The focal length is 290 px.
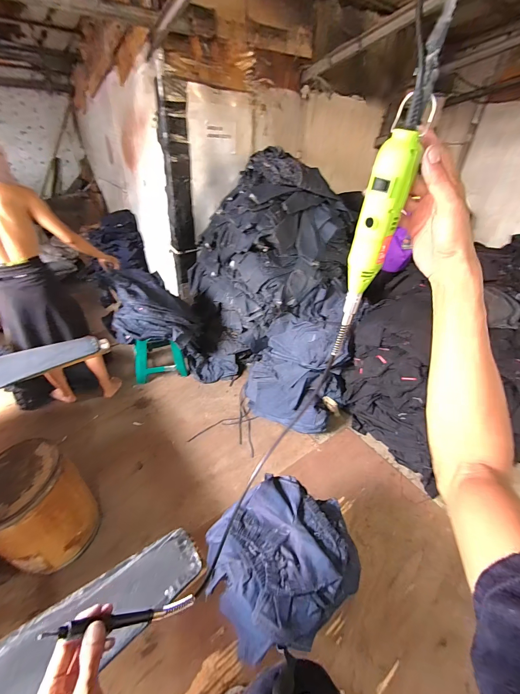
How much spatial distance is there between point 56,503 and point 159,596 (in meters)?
0.87

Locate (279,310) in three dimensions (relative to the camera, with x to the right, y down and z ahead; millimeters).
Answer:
(155, -290, 2294)

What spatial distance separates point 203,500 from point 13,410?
1.65 m

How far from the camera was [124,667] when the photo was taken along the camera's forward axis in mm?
1137

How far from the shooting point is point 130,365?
2.36m

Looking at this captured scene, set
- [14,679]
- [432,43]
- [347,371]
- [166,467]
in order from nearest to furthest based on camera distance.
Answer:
[432,43] → [14,679] → [166,467] → [347,371]

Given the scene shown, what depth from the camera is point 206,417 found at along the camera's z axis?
2221mm

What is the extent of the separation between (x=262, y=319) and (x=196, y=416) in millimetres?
917

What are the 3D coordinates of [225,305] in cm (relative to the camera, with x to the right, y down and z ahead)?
(-30.3, -36.0, 251.5)

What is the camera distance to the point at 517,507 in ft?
0.85

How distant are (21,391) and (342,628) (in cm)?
254.1

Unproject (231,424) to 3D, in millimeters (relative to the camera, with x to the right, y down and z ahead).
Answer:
(-215, 578, 2162)

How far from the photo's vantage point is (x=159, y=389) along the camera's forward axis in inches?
94.99

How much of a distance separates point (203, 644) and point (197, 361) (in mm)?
1780

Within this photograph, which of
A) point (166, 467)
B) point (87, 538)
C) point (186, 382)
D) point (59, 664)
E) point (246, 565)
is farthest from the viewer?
point (186, 382)

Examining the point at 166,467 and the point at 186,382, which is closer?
the point at 166,467

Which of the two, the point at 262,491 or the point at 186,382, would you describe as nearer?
the point at 262,491

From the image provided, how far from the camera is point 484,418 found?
32.6cm

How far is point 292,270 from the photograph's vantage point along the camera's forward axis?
2.21m

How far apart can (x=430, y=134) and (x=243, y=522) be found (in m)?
1.22

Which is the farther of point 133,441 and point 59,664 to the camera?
point 133,441

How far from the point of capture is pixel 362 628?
4.101 ft

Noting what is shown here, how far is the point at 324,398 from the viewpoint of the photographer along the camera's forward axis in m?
2.15
